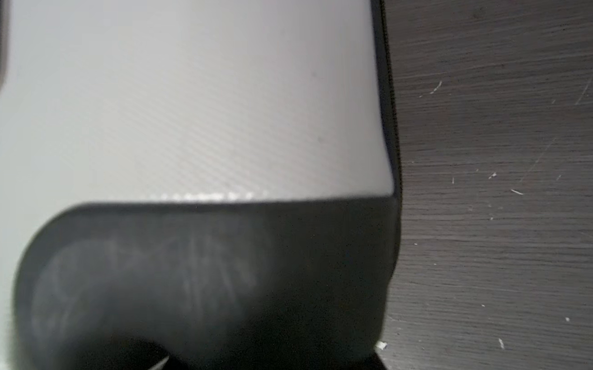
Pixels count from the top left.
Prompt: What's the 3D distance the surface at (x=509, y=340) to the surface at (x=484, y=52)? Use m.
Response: Just about 0.191 metres.

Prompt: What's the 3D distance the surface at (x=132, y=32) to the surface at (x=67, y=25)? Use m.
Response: Just about 0.018 metres.

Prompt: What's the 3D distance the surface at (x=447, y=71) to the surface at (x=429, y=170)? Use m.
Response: Just about 0.074 metres.

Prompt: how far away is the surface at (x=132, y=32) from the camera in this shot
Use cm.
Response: 5.7 centimetres, roughly.

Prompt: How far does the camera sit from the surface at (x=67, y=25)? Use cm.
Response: About 6.1 centimetres.

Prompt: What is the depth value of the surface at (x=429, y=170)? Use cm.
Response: 24.0 centimetres, roughly.

